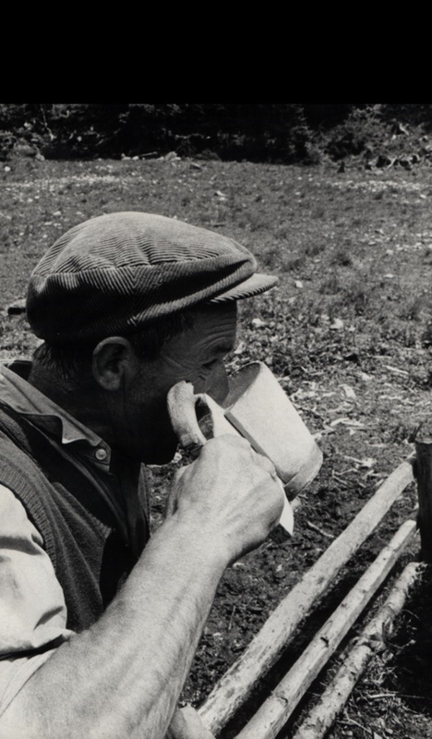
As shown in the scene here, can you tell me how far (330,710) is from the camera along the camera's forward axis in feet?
9.37

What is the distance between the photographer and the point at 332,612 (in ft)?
11.4

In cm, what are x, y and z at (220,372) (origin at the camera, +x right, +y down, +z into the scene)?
(1, 1, 173)

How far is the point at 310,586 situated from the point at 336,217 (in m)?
9.85

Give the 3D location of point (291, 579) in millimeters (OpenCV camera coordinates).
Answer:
(399, 1114, 3830)

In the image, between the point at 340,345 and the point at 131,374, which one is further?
the point at 340,345

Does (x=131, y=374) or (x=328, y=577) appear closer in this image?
(x=131, y=374)

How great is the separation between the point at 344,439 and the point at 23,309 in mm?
3910

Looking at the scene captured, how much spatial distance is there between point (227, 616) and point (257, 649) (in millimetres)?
912

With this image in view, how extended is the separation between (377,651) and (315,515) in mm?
1119

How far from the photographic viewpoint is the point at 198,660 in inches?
131

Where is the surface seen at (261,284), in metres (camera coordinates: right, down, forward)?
(0.11, -0.20, 1.68)

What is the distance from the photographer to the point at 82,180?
1560 centimetres

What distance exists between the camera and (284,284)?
8.69 metres

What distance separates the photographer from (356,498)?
14.7ft

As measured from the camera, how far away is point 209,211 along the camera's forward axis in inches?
495

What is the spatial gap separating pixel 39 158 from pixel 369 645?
700 inches

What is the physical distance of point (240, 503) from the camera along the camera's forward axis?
1.33 meters

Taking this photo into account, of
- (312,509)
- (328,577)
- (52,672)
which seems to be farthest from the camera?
(312,509)

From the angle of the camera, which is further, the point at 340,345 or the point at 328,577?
the point at 340,345

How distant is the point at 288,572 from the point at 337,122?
19.5 m

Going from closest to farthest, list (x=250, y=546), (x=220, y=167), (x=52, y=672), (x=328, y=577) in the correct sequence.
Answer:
1. (x=52, y=672)
2. (x=250, y=546)
3. (x=328, y=577)
4. (x=220, y=167)

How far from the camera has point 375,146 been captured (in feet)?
63.0
